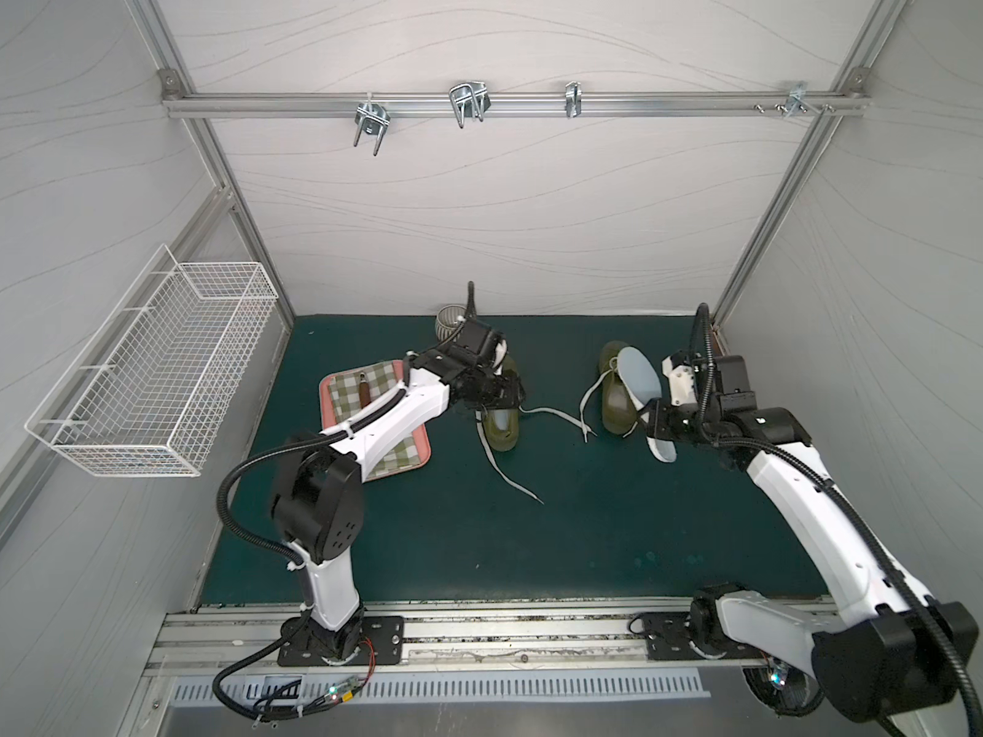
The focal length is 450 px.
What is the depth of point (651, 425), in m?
0.70
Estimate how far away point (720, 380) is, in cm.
59.6
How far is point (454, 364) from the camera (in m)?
0.65
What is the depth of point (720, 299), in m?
1.23
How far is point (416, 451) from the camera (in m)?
0.97
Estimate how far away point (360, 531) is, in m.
0.52
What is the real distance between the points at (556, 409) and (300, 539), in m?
0.67
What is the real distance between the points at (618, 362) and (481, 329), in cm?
30.9
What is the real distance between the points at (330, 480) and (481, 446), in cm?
54.3
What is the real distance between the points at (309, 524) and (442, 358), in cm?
27.7
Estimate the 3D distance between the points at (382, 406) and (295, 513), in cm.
14.9
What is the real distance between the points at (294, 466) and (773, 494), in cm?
53.9
